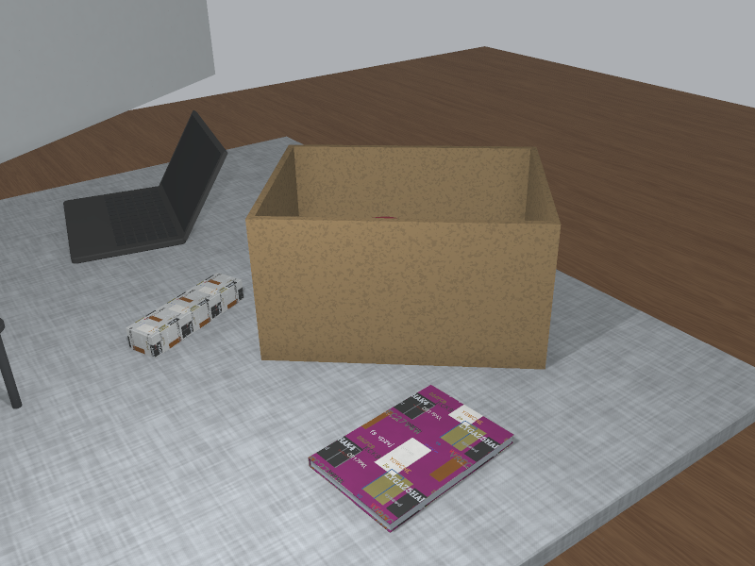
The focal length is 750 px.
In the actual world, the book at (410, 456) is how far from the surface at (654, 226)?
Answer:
287.1 cm
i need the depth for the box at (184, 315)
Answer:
111.2 cm
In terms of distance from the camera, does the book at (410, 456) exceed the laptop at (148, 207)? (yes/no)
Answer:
no
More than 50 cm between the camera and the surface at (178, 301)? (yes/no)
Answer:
yes
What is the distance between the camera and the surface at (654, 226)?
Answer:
342.5 cm
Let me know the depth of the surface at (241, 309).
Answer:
119.6 cm
